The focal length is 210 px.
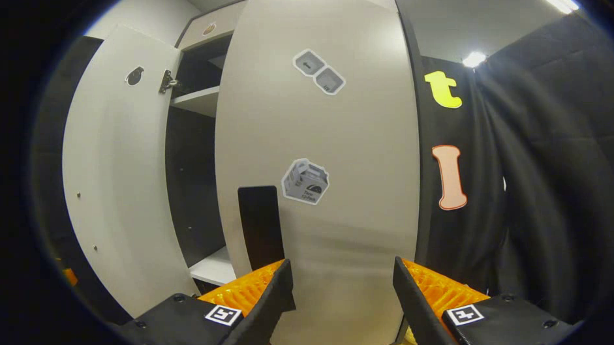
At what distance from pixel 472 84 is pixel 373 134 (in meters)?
1.146

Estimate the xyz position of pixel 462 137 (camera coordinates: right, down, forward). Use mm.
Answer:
(718, -192, 765)

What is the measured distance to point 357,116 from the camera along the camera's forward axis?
252 mm

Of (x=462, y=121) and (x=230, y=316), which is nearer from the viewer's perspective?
(x=230, y=316)

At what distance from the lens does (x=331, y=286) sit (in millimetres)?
267

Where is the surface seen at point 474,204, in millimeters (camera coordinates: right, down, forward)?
(741, 166, 703)

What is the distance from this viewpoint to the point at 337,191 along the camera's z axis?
25.6cm

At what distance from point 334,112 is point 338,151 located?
5.8cm

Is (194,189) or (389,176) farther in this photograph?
(194,189)

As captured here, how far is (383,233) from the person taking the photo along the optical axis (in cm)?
25.5

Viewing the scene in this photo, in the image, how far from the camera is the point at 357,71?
9.86 inches

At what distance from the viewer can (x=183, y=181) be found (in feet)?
1.432

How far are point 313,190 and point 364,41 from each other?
26.2cm

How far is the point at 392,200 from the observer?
253 mm

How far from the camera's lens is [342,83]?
0.826ft

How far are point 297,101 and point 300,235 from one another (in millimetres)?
196

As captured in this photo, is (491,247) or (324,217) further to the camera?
(491,247)

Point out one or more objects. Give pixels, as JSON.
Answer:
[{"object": "black handle", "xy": [260, 222]}]
